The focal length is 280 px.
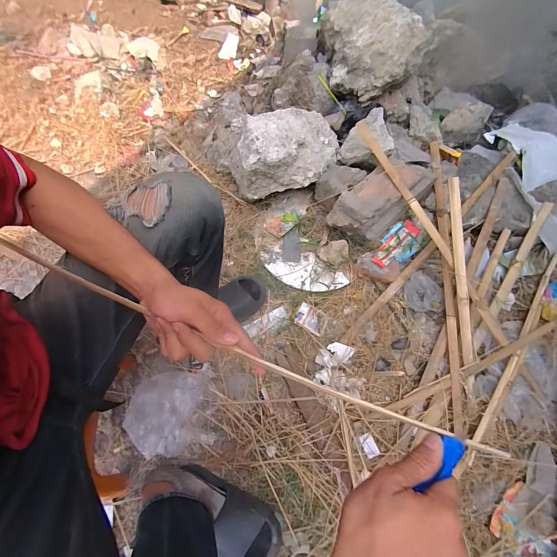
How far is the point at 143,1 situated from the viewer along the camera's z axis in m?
1.259

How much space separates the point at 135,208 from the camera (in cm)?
38.1

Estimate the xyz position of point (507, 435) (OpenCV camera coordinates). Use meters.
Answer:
(0.585, 0.401, 0.709)

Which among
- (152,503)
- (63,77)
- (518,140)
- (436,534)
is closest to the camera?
(436,534)

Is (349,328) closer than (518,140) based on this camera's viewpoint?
Yes

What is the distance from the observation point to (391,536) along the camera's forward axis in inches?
8.44

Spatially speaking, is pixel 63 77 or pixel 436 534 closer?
pixel 436 534

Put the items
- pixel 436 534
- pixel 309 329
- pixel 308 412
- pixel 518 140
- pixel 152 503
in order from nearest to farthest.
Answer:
1. pixel 436 534
2. pixel 152 503
3. pixel 308 412
4. pixel 309 329
5. pixel 518 140

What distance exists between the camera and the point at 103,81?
104.7cm

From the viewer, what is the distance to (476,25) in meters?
1.014

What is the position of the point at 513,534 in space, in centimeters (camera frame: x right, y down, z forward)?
(52.8, 57.5, 62.4)

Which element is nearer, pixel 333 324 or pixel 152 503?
pixel 152 503

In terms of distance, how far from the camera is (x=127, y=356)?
76.7 cm

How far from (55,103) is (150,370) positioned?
1.043m

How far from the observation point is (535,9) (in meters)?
0.925

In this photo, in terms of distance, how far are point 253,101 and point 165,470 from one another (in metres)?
1.226

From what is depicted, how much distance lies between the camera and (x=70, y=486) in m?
0.364

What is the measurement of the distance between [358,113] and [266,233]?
522 millimetres

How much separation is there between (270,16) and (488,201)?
123.0 cm

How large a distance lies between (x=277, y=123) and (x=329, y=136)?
205 millimetres

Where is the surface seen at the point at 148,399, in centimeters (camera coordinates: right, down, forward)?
(-32.2, 29.9, 68.7)

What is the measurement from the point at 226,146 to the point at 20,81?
0.833 meters

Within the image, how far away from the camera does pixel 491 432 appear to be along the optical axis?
702 millimetres
